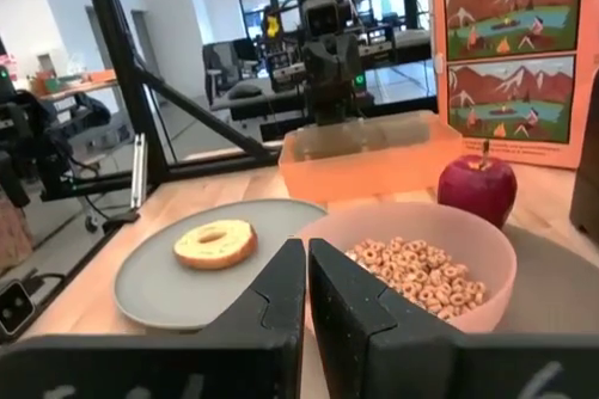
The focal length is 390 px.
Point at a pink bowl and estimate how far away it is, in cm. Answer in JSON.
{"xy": [435, 223], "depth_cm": 36.3}
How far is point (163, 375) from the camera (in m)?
0.036
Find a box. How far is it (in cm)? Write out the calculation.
Pixel: (366, 158)
Endpoints: (280, 170), (461, 144)
Size in the image = sqrt((461 - 280)^2 + (170 - 144)^2) = 183 px
Actual size ≈ 24.7 cm
Depth = focal length * actual size / size in the image = 390 * 24.7 / 183 = 52.6 cm
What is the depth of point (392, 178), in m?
0.545
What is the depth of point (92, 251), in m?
0.567
